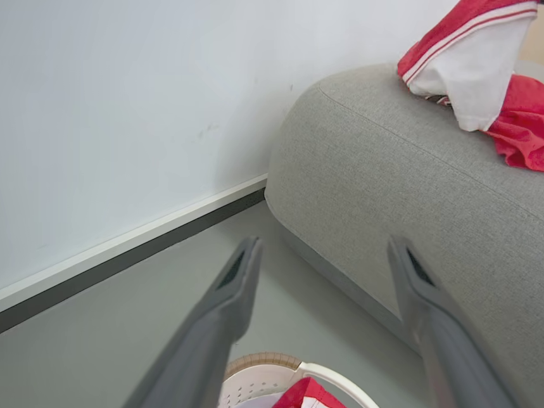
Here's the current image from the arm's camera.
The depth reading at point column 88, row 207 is 465 mm.
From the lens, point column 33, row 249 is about 441 mm away.
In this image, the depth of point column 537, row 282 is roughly 278 mm.
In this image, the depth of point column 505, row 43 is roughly 310 mm.
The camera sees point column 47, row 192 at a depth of 413 mm.
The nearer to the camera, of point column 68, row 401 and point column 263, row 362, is point column 263, row 362.
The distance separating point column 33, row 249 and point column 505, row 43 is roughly 630 mm.
